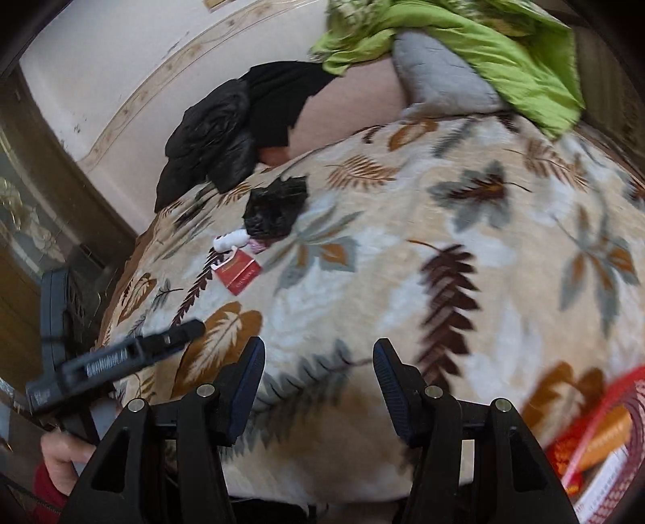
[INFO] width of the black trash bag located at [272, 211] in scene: 87mm
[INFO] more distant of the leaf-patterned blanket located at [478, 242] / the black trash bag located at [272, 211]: The black trash bag
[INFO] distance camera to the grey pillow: 371mm
